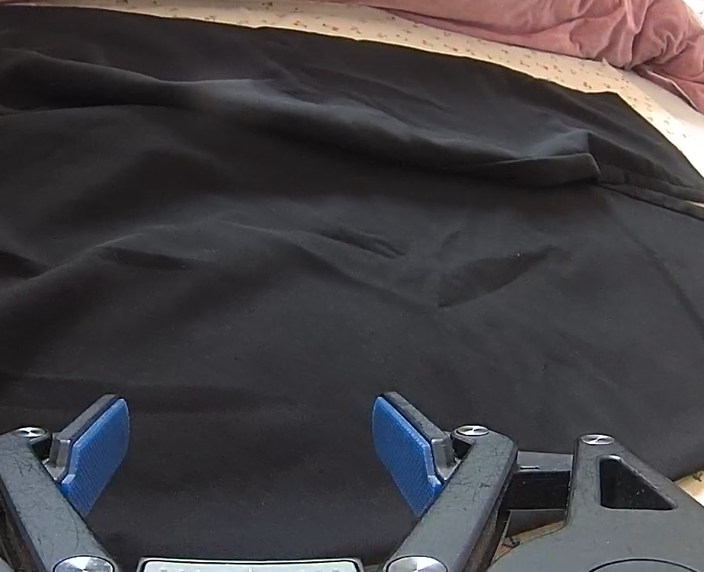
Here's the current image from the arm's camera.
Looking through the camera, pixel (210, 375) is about 20 cm away.
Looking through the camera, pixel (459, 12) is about 64 cm away.
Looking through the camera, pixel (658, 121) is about 65 cm away.
